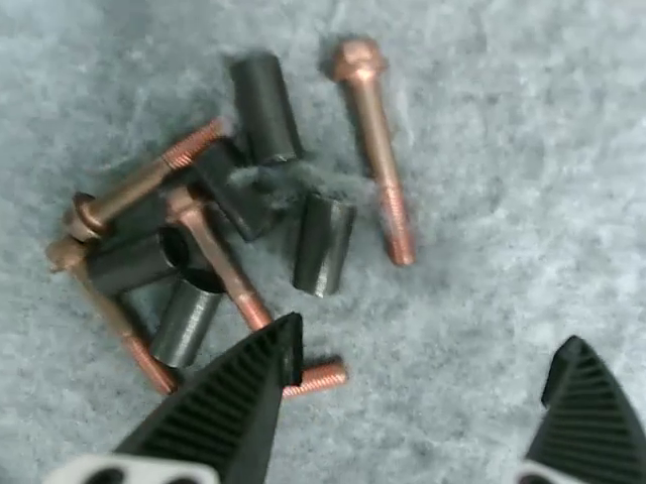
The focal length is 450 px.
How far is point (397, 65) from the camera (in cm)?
15.4
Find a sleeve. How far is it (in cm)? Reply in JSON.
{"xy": [323, 242], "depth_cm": 15.3}
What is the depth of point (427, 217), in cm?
15.8
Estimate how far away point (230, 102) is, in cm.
16.5
